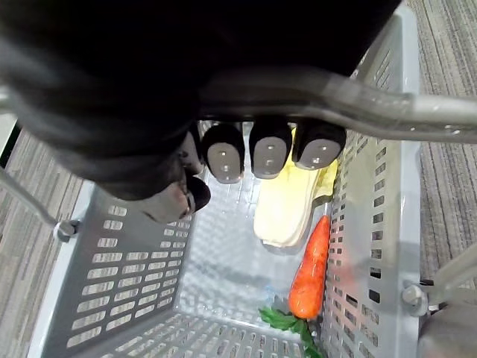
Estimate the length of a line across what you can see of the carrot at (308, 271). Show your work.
Real size: about 13.0 cm
Opposite edges: (302, 318), (315, 226)
Apparent size = sqrt((315 - 302)^2 + (318 - 226)^2) = 93 px
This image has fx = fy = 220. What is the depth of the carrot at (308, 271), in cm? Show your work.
Distance = focal length * real size / apparent size = 220 * 13.0 / 93 = 30.8 cm
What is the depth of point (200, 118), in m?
0.080
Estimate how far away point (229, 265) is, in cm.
35.5
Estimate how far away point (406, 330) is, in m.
0.110
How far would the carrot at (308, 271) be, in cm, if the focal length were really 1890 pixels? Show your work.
Distance = focal length * real size / apparent size = 1890 * 13.0 / 93 = 264.2 cm
